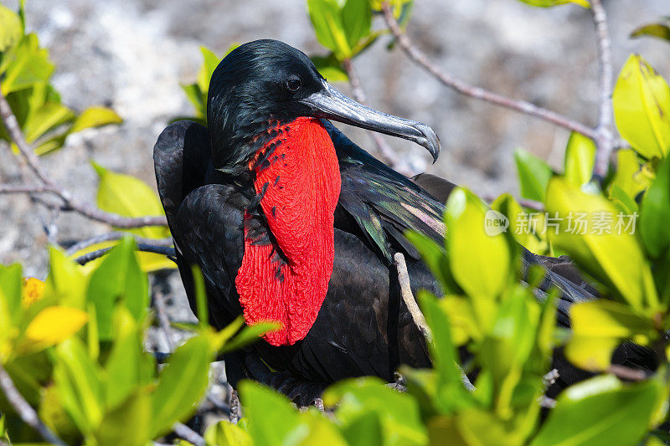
Q1. Give your best guess for how wide the frigatebird at (305, 217) is.
A1. 25 centimetres wide.

Q2. How much length does the green leaf at (600, 243) have?
A2. Around 9 centimetres, longest side.

Q3. Is it the green leaf at (600, 243) or the frigatebird at (305, 217) that's farther from the camera?
A3. The frigatebird, I'd say.

Q4. How far is the frigatebird at (305, 217) to the green leaf at (600, 243)?
A4. 34 centimetres

